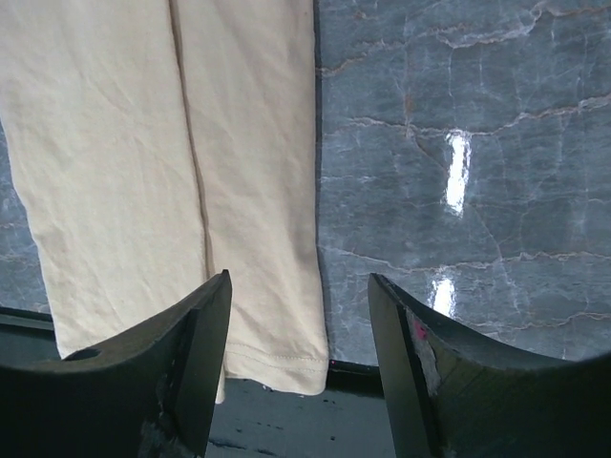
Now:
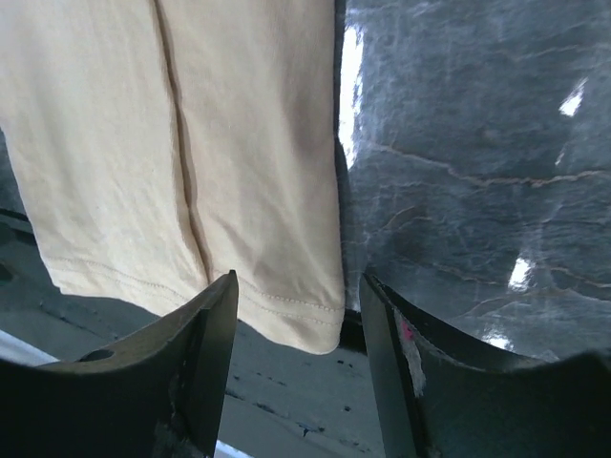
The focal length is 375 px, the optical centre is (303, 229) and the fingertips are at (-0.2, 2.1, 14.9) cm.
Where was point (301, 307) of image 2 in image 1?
[298, 362]
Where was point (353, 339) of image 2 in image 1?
[334, 382]
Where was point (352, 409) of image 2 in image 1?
[336, 438]
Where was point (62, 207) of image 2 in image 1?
[86, 303]
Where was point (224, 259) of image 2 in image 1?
[237, 333]
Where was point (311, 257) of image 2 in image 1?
[304, 325]
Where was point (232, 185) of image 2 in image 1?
[245, 280]
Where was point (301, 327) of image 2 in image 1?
[299, 376]
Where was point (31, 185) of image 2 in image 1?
[58, 287]
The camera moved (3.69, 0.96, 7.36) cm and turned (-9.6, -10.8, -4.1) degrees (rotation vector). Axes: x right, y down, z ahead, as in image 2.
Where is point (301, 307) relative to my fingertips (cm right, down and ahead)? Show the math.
Match in image 1: (298, 362)
Lens distortion: small
Without the rotation = (298, 362) rotated by (9.6, 10.8, 4.1) degrees = (361, 298)
Shift in x = 361 - 301 = 60 px
Pixels from centre = 361 - 303 = 58 px
Depth = (focal length * move right - pixels from centre * move ahead) / shift = (375 * 3.69 - 58 * 7.36) / 60 = (1383.75 - 426.88) / 60 = 956.87 / 60 = 15.9 cm
Right of the camera = (x - centre x) * depth / focal length = (301 - 303) * 15.9 / 375 = -0.1 cm
Down from the camera = (y - centre y) * depth / focal length = (307 - 229) * 15.9 / 375 = 3.3 cm
Offset = (right, down, depth) - fingertips = (-0.1, 3.3, 15.9) - (-0.2, 2.1, 14.9) = (0.1, 1.2, 1.0) cm
If I closed now, would that point be between the fingertips? maybe
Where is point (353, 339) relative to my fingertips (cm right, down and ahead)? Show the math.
Match in image 1: (334, 382)
Lens distortion: small
Without the rotation = (334, 382) rotated by (9.6, 10.8, 4.1) degrees = (395, 320)
Shift in x = 395 - 353 = 42 px
Pixels from centre = 395 - 303 = 92 px
Depth = (focal length * move right - pixels from centre * move ahead) / shift = (375 * 3.69 - 92 * 7.36) / 42 = (1383.75 - 677.12) / 42 = 706.63 / 42 = 16.8 cm
Right of the camera = (x - centre x) * depth / focal length = (353 - 303) * 16.8 / 375 = 2.2 cm
Down from the camera = (y - centre y) * depth / focal length = (339 - 229) * 16.8 / 375 = 4.9 cm
Offset = (right, down, depth) - fingertips = (2.2, 4.9, 16.8) - (-0.2, 2.1, 14.9) = (2.4, 2.8, 1.9) cm
If I closed now, would that point be between the fingertips? no
